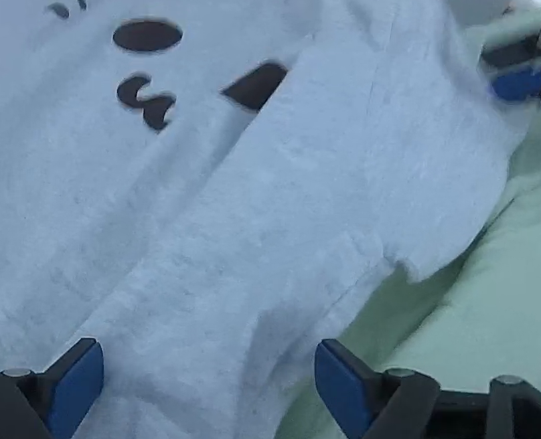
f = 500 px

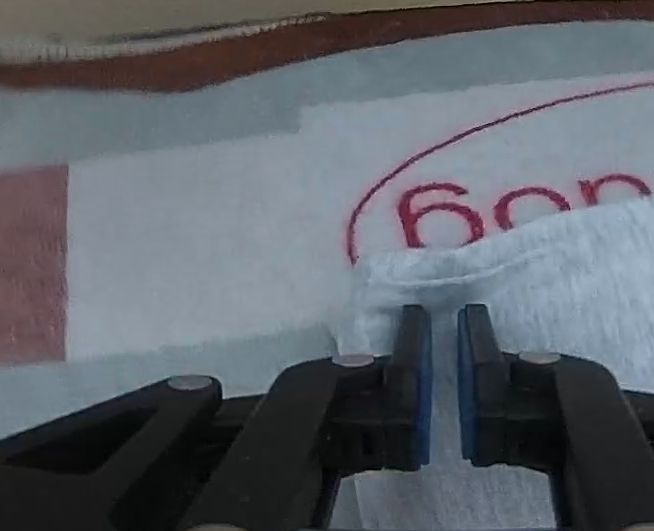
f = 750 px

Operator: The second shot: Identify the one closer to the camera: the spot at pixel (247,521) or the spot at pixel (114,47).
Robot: the spot at pixel (247,521)
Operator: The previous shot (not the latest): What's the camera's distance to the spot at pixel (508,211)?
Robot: 273 mm
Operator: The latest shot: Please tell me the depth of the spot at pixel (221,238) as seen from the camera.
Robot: 206 mm
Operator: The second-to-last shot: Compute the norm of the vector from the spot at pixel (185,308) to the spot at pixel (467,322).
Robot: 129 mm
